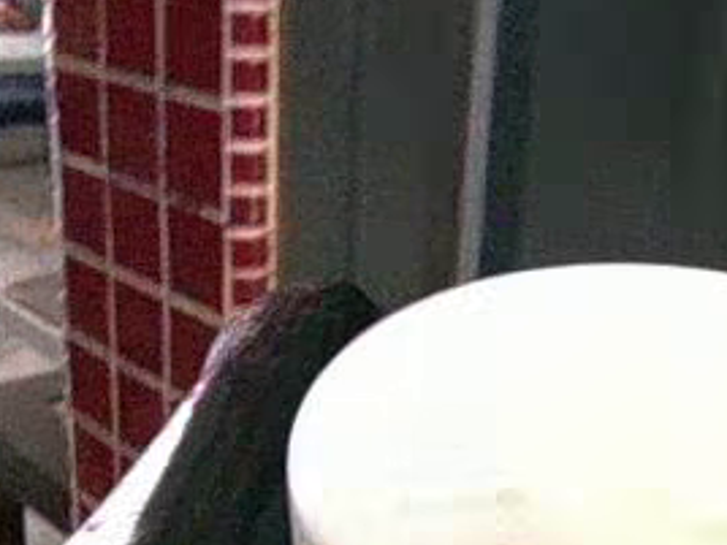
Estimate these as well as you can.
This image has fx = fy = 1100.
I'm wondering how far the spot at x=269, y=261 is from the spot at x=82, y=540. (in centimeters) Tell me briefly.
The real-world distance between the spot at x=82, y=540 and the spot at x=269, y=261 is approximately 40.8 cm.

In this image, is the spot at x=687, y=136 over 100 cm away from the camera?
no

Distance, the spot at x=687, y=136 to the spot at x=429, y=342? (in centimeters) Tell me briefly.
The estimated distance from the spot at x=429, y=342 to the spot at x=687, y=136 is 56.1 cm.

